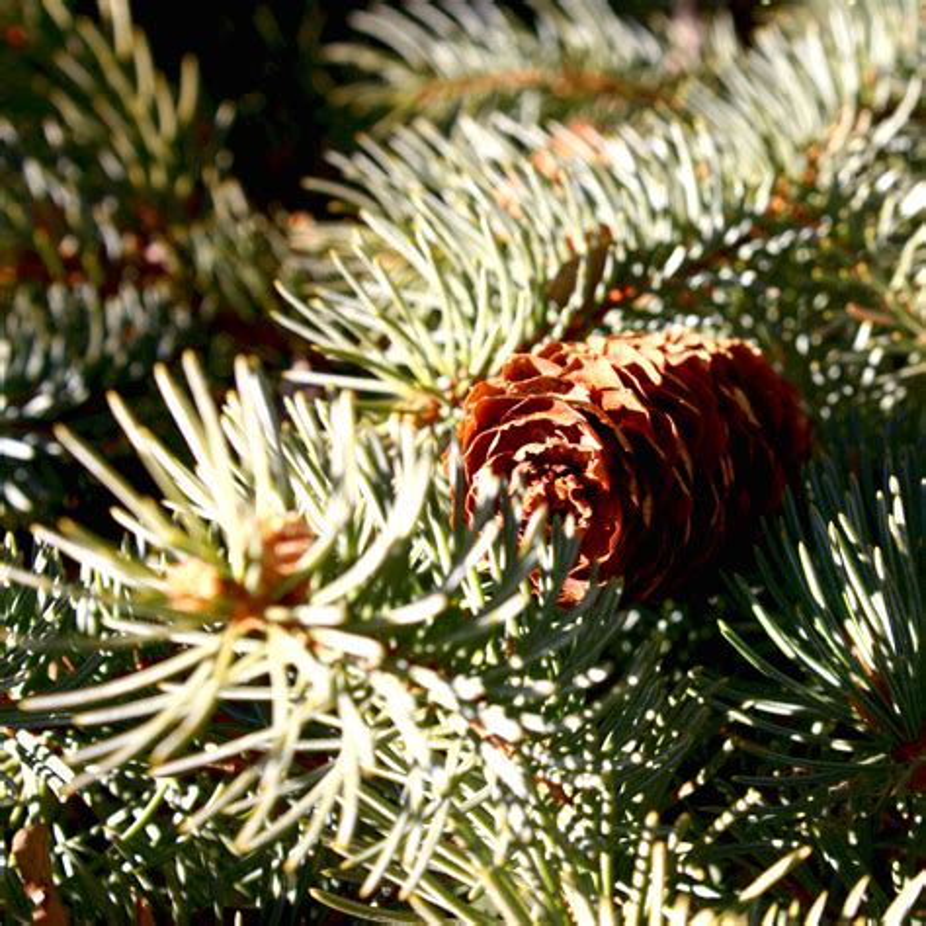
- Distance from camera: which is greater, point 841,243 or the pine cone at 641,452? Tell me briefly.
- Point 841,243 is more distant.
- How far away from the viewer does point 829,168 sit? Tell me briefly.
- Close to 337 mm.
- please estimate depth for point 846,217
Tell me briefly.
- 329 mm from the camera.
- Does point 700,301 lie beyond 200 mm of the camera? Write 1 for yes and 0 for no.
- 1
- How far apart, point to point, are point 846,217 and the pine cone at 641,452? Tell me briefly.
- They're about 96 mm apart.
- What's the spatial distance between point 829,168 and point 700,301? Tell me briefly.
- Straight line: 38 mm.
